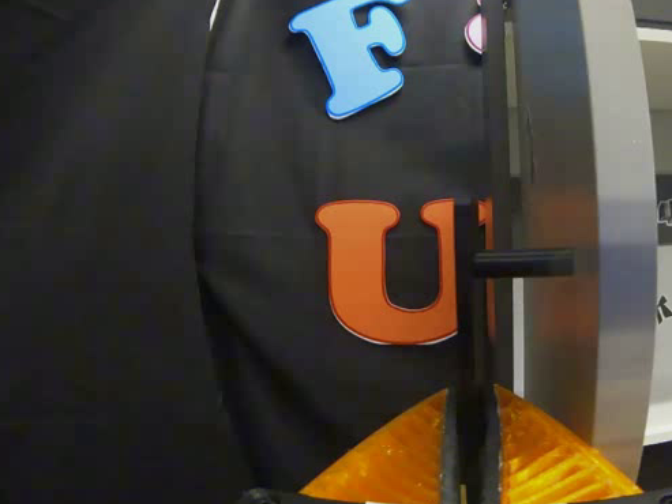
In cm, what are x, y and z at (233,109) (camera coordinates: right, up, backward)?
(-22.5, 31.2, -83.7)

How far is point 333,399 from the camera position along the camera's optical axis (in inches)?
31.96

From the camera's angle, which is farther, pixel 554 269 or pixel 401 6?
pixel 401 6

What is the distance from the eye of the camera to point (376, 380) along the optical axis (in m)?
0.79

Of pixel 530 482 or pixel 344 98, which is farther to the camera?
pixel 344 98

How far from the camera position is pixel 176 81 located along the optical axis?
2.435ft

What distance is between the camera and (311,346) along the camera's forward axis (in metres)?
0.81

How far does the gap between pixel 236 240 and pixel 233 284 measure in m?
0.09

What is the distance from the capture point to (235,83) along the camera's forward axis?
2.749ft

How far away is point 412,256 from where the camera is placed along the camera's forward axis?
767mm

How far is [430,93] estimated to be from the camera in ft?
2.48

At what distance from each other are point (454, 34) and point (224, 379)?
91.2 centimetres

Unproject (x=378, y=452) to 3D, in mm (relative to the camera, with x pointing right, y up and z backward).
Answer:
(6, -57, -99)

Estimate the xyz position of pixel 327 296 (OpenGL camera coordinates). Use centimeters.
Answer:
(-1.8, -9.2, -80.7)

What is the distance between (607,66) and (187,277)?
788 millimetres

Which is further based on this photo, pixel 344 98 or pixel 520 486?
pixel 344 98

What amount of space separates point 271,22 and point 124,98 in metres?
0.41

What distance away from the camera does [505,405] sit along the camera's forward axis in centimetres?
11.3

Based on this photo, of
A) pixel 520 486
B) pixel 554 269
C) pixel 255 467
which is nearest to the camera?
pixel 520 486

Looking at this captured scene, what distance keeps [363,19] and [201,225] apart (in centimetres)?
58.0

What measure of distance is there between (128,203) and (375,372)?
54.3 centimetres

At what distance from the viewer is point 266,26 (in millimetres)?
850

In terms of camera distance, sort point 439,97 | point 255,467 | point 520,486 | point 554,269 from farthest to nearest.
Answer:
point 255,467, point 439,97, point 554,269, point 520,486
